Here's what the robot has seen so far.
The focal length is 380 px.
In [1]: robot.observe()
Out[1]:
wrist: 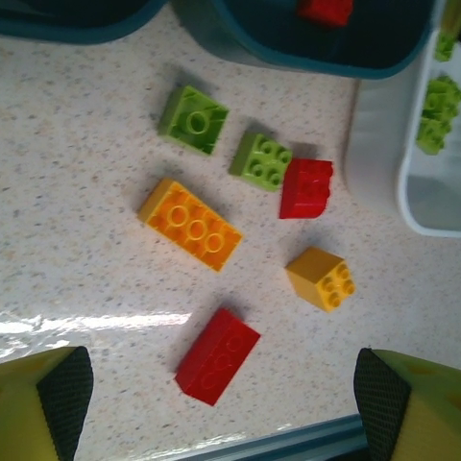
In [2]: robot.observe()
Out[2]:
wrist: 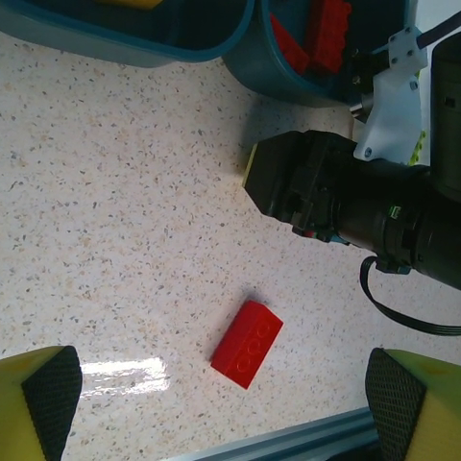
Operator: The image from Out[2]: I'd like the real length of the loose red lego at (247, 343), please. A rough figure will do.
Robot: I'd guess 0.06 metres.
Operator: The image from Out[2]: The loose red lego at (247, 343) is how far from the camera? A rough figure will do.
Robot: 0.30 metres from the camera.
